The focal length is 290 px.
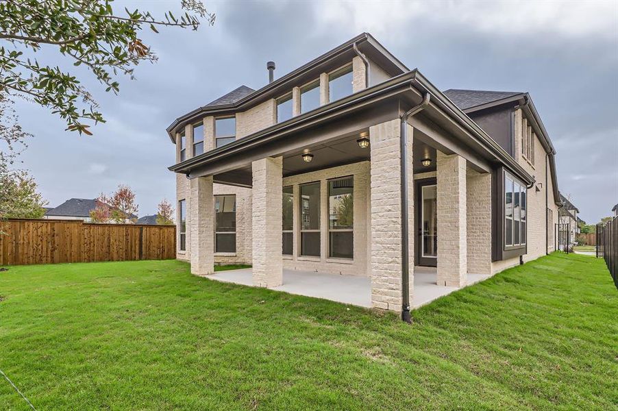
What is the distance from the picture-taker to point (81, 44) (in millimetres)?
1903

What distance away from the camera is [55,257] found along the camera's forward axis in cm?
1249

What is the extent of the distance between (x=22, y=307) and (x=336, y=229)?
6864 mm

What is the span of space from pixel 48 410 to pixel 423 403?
3139mm

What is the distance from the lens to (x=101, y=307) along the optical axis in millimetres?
5355

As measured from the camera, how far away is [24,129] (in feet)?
14.2

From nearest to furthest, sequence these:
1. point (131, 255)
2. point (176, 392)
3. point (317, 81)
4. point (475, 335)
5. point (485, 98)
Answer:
point (176, 392) → point (475, 335) → point (317, 81) → point (485, 98) → point (131, 255)

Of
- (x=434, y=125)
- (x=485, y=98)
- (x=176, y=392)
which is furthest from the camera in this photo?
(x=485, y=98)

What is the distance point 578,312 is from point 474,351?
2.97m

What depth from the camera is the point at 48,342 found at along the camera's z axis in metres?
3.80

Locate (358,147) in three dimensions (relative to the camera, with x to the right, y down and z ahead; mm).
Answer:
(1138, -1326, 6754)

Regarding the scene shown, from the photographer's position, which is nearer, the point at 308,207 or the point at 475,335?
the point at 475,335

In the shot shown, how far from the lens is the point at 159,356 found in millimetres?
3393

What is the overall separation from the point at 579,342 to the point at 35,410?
587 centimetres

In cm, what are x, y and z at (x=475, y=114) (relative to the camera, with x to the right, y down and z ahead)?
(574, -316, 1019)

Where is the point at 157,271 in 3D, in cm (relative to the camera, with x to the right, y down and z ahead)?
(-506, 221, 987)

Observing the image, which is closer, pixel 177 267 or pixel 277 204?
pixel 277 204

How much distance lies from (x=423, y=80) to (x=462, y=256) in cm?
389

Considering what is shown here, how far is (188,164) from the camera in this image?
859 centimetres

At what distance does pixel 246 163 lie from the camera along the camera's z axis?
7.18 meters

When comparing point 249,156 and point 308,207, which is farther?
point 308,207

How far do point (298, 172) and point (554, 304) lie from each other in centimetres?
694

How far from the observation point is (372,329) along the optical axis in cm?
402
